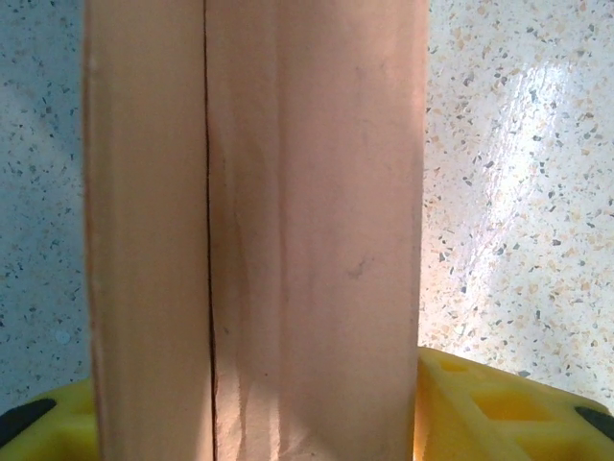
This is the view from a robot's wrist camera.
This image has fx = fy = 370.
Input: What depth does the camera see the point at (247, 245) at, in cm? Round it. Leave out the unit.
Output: 7
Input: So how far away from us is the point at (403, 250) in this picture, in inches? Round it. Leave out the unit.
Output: 3
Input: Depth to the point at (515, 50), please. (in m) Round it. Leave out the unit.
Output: 0.16
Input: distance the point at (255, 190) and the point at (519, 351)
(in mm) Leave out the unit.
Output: 161
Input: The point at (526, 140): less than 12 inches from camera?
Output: yes
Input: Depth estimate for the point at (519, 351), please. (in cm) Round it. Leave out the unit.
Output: 17
